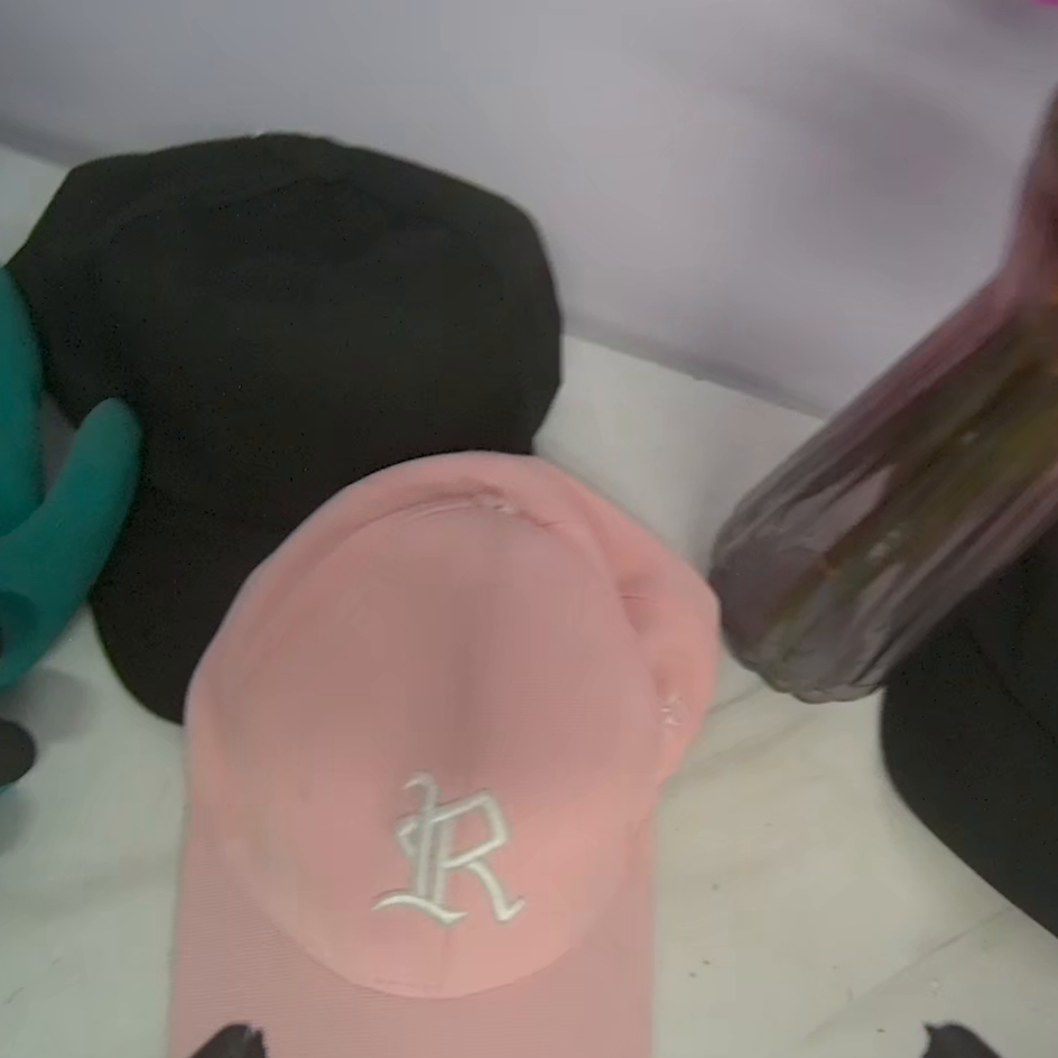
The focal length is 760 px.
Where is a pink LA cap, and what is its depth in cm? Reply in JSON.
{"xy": [453, 686], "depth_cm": 22.7}
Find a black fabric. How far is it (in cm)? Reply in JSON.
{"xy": [303, 298], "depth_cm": 26.2}
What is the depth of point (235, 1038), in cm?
8.9
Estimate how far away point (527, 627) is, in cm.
23.8
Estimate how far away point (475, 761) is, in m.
0.223
